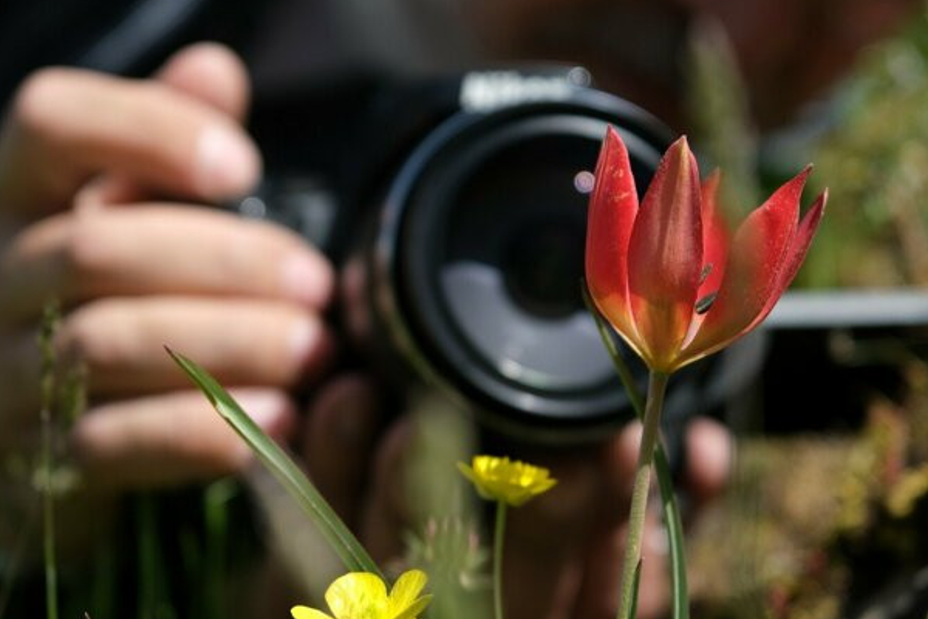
The segment joining the red tulip petal at pixel [665, 256] and the red tulip flower at pixel [687, 257] has a length of 3 millimeters.
The width of the red tulip flower at pixel [687, 257] is 36 millimeters.
Measured across, the red tulip petal at pixel [665, 256] comes to 11 millimeters.
From one end to the other, the red tulip petal at pixel [665, 256] is roughly 37 millimeters.
